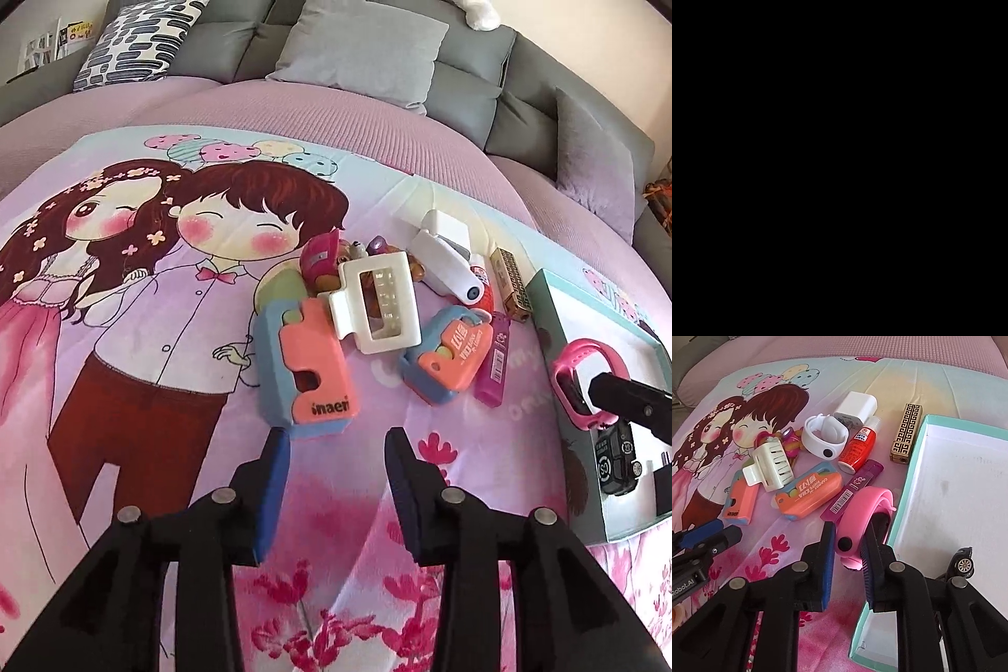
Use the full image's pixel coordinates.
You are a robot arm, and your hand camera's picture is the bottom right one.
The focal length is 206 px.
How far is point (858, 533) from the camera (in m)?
0.101
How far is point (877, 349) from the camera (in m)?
0.382
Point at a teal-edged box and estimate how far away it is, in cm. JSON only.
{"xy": [912, 475], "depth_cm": 17.4}
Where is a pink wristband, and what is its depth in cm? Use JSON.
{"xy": [862, 517], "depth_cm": 10.6}
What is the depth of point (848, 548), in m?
0.101
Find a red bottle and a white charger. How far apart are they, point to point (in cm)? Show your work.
Red bottle: at (858, 448), depth ≈ 21.4 cm
White charger: at (854, 407), depth ≈ 23.9 cm
Gap across the image ≈ 5.4 cm
Depth gap = 23.9 − 21.4 = 2.5 cm
Straight-line distance = √(gap across the image² + depth gap²) = √(5.4² + 2.5²) = 6.0 cm
